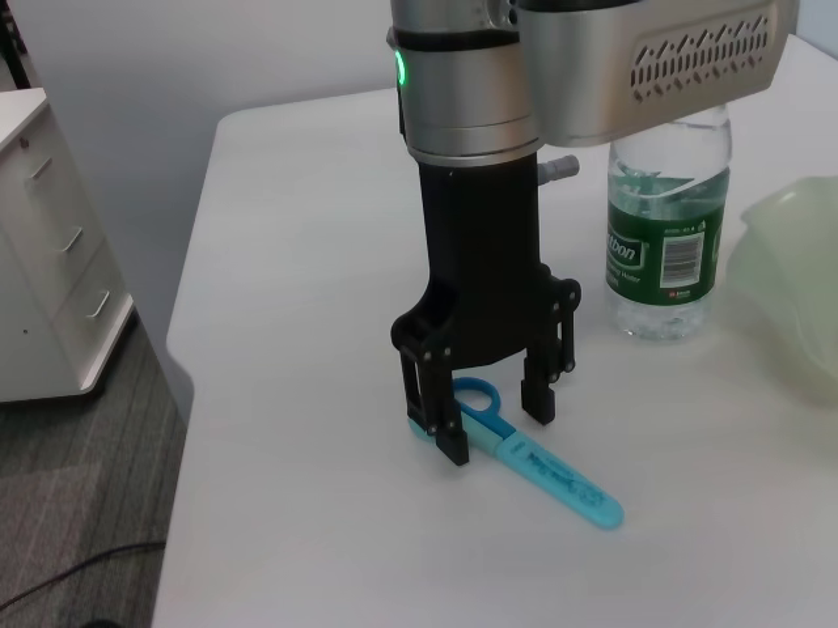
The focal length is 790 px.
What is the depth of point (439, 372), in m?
0.343
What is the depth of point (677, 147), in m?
0.386
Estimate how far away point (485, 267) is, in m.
0.327
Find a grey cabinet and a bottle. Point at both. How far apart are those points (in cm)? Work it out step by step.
Grey cabinet: pixel (53, 262), depth: about 155.8 cm
Bottle: pixel (667, 229), depth: about 40.6 cm
Offset in the image plane: about 85.2 cm
Depth offset = 155.8 - 40.6 = 115.2 cm
Total distance = sqrt(offset in the image plane^2 + depth offset^2) = sqrt(85.2^2 + 115.2^2) = 143.3 cm
